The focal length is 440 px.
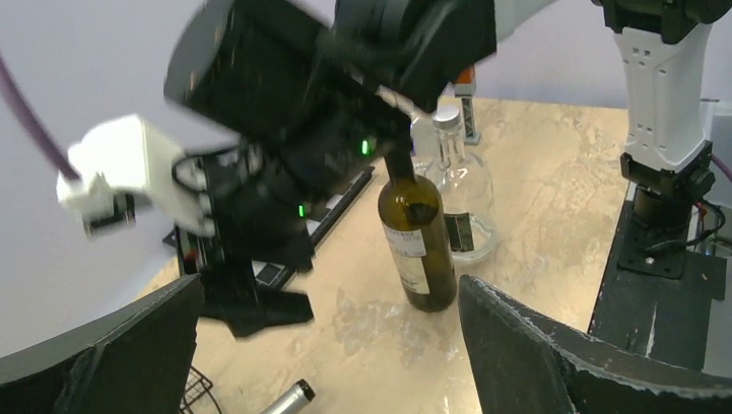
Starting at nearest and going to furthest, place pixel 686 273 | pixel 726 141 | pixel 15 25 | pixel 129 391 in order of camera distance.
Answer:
pixel 129 391 < pixel 686 273 < pixel 15 25 < pixel 726 141

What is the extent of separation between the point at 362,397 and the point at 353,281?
0.182 m

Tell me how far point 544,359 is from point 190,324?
0.334 ft

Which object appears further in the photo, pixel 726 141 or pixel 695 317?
pixel 726 141

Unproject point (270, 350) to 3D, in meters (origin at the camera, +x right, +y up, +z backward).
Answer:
(-0.140, -0.210, -0.630)

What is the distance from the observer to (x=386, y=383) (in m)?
0.555

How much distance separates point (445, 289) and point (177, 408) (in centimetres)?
48.8

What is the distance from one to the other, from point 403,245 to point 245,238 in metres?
0.271

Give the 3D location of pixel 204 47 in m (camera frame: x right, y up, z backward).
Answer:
(-0.069, 0.068, -0.183)

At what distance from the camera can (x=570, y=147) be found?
77.0cm

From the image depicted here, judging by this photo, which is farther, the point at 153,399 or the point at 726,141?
the point at 726,141

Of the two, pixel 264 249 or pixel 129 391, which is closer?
pixel 129 391

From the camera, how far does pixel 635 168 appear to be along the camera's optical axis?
1.789 feet

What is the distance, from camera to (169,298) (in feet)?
0.386

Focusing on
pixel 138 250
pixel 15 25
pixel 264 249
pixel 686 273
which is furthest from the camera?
pixel 138 250

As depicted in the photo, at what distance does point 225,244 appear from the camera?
256mm

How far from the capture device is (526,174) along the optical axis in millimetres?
754

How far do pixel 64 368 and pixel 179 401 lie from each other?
5.7cm

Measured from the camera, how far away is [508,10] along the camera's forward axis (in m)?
0.242

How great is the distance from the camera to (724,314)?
50.6 centimetres

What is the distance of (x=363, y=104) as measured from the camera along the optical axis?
9.20 inches

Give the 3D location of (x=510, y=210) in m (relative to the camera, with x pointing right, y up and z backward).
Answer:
(0.230, -0.006, -0.704)

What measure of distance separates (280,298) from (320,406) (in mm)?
328
